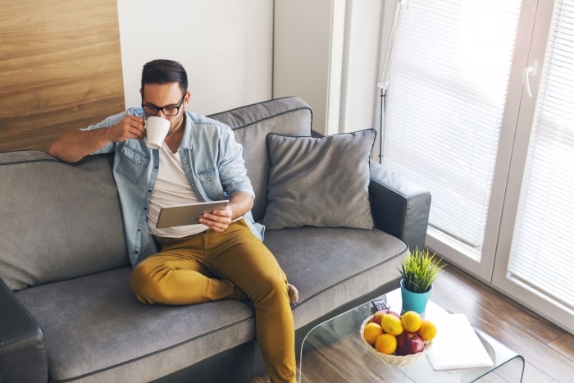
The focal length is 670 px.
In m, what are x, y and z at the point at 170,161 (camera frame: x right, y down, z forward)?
(-0.44, -0.11, 2.52)

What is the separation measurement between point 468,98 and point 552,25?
534 millimetres

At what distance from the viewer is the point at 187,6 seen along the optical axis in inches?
129

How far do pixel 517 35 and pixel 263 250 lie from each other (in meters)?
1.41

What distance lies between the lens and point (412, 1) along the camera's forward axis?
10.8 ft

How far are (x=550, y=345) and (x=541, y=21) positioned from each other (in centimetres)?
135

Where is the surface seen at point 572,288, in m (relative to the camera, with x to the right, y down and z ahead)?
(1.21, 0.41, 2.83)

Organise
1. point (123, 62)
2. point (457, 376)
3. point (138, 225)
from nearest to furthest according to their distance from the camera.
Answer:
point (457, 376) < point (138, 225) < point (123, 62)

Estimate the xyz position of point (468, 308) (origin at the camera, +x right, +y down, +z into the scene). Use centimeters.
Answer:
(84, 54, 307)

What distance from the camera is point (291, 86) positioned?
12.1 ft

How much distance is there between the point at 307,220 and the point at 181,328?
0.84 metres

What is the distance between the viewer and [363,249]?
2.69 meters

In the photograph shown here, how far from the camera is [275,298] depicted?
2.26 metres

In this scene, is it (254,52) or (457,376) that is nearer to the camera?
(457,376)

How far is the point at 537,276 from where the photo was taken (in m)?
2.99

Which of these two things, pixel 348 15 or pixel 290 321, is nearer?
pixel 290 321

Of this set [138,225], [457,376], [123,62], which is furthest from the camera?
[123,62]

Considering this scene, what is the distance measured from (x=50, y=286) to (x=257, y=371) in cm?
81

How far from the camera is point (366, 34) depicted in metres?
3.47

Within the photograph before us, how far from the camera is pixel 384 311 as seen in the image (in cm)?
228

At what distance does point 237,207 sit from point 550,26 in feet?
4.73

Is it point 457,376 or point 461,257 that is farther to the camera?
point 461,257

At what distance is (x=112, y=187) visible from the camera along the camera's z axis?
2.52m
